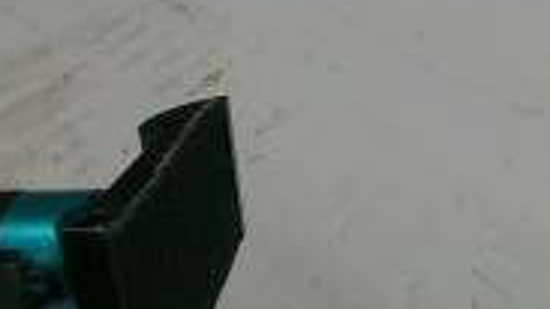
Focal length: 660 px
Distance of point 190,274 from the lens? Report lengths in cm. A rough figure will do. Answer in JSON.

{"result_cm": 10}

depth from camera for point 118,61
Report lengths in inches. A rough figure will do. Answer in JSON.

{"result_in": 11}

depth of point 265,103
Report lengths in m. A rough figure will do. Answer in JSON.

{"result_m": 0.24}

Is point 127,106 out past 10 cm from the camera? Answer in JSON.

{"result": true}

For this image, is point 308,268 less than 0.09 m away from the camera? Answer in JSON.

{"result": false}

